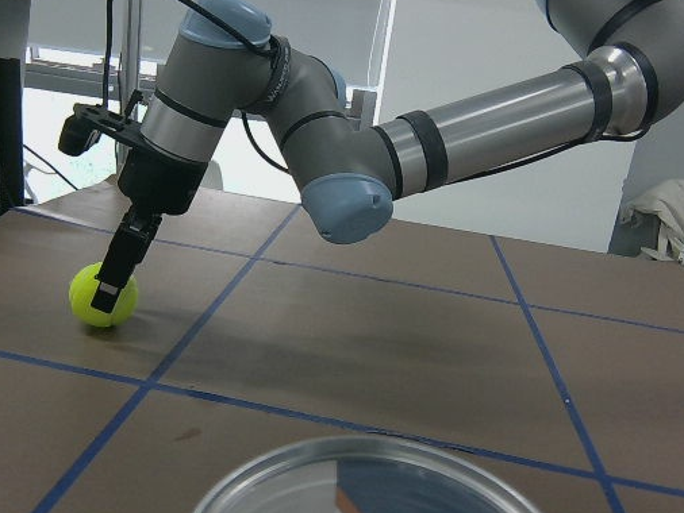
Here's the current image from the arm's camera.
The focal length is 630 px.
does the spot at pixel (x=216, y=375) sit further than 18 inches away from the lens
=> yep
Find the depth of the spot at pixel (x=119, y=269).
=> 23.0 inches
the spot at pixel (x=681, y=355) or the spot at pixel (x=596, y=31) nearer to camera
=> the spot at pixel (x=596, y=31)
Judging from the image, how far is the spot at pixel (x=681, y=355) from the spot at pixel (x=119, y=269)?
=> 27.5 inches
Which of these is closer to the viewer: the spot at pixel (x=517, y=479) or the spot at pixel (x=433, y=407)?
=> the spot at pixel (x=517, y=479)
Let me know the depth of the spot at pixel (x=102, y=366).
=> 22.7 inches
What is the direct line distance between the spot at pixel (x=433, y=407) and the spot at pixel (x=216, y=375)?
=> 8.2 inches
